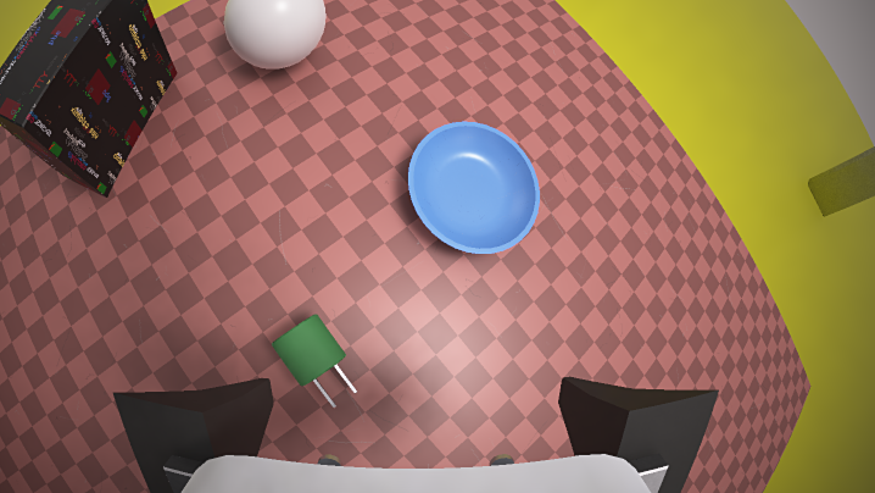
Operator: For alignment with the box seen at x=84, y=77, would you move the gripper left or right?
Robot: left
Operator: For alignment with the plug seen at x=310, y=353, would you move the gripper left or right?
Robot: left
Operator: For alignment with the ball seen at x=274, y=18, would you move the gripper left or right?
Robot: left
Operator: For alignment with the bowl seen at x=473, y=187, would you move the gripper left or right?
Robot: right
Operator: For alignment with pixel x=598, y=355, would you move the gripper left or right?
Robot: right
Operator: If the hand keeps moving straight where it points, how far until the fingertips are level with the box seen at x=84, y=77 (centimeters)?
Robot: roughly 4.0 cm
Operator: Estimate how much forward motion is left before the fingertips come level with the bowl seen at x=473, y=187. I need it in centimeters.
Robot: roughly 13.6 cm
